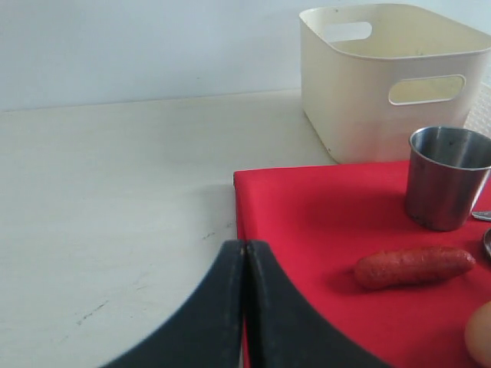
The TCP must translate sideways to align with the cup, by 206 millimeters to the right.
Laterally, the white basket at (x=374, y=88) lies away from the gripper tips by 142 millimeters to the right.
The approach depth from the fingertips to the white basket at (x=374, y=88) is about 323 millimeters.
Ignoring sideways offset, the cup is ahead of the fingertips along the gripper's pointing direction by 261 millimeters.
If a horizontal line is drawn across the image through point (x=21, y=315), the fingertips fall above it.
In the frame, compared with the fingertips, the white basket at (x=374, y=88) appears higher.
